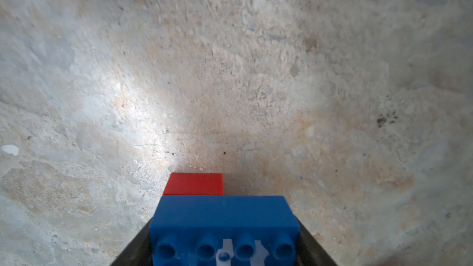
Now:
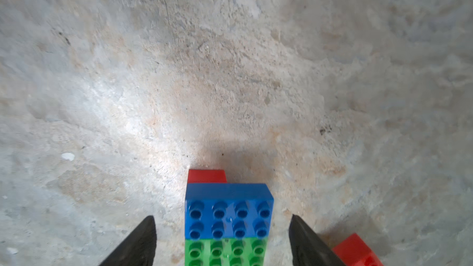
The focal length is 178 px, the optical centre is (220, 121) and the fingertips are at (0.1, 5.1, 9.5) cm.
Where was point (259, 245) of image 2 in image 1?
out of view
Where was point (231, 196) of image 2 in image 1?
[228, 221]
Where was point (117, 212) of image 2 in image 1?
[83, 225]
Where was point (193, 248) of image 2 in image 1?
out of view
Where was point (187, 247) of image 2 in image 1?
out of view
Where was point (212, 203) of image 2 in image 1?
[195, 233]
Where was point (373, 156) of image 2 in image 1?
[461, 162]
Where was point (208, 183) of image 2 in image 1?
[194, 197]
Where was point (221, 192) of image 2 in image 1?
[212, 214]
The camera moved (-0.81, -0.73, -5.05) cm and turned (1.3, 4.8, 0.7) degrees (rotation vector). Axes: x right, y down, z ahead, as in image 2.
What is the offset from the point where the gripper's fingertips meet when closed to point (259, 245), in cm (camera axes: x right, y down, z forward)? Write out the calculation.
Same point in image 1: out of view, so can't triangulate
Estimated depth ≈ 13.4 cm
Right of the camera ≈ 2.9 cm
Down from the camera ≈ 8.7 cm
From the fingertips = (right, down, depth) - fingertips = (2.9, 8.7, 13.4) - (0.1, 5.1, 9.5) = (2.8, 3.6, 3.9) cm
Between the fingers? no
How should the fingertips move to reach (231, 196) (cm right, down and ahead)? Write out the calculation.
Same point in image 1: (228, 221)
Lens distortion: small
With the camera's turn undone = (228, 221) rotated by (-1.3, -4.8, -0.7) degrees = (214, 226)
Disparity in y = 226 - 196 = 30 px
Pixels from centre = 226 - 121 = 105 px
Depth = (focal length * move down - pixels from centre * move ahead) / disparity = (178 * (-0.73) - 105 * (-5.05)) / 30 = (-129.94 - (-530.25)) / 30 = 400.31 / 30 = 13.3 cm
Right of the camera ≈ 0.8 cm
Down from the camera ≈ 5.3 cm
From the fingertips = (right, down, depth) - fingertips = (0.8, 5.3, 13.3) - (0.1, 5.1, 9.5) = (0.7, 0.2, 3.8) cm
Between the fingers? no
